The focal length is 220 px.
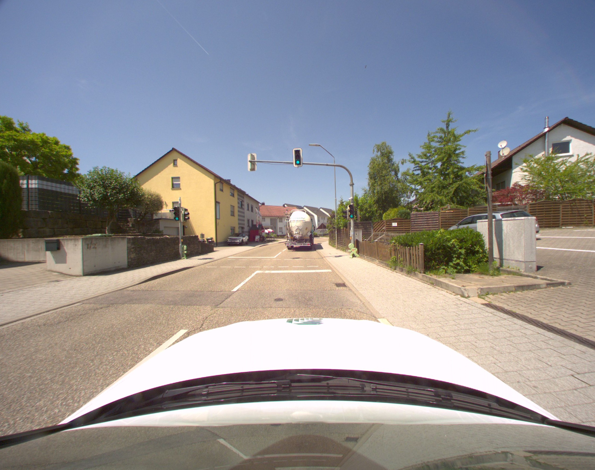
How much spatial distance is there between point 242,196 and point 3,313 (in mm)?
32229

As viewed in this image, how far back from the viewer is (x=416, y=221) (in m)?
16.1

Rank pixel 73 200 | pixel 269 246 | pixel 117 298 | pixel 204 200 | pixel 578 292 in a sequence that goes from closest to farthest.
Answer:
pixel 578 292
pixel 117 298
pixel 73 200
pixel 204 200
pixel 269 246

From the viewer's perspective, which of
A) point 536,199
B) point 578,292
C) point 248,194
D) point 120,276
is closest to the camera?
point 578,292

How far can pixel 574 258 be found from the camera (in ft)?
20.3

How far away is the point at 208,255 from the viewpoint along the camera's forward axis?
52.1 feet

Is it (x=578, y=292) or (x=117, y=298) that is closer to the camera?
(x=578, y=292)

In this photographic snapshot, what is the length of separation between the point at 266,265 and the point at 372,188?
16.4m

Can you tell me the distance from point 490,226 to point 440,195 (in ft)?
60.3

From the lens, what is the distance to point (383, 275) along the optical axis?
7300 millimetres

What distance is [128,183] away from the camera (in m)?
12.7

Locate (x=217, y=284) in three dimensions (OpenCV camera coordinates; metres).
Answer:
(-2.66, 1.59, 7.02)

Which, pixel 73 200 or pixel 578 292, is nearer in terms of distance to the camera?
pixel 578 292

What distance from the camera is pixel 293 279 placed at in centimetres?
779

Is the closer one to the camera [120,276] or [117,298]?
[117,298]

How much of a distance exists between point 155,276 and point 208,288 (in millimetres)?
2780

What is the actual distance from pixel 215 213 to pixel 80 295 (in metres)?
19.8

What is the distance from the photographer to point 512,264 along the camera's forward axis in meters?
5.90

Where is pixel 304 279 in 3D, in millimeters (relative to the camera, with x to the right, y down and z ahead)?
(80, 1559, 7694)

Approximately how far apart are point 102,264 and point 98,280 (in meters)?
1.49

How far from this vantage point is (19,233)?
1022 centimetres

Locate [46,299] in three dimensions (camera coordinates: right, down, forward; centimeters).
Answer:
(-591, 151, 517)

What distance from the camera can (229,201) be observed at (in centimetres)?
2923
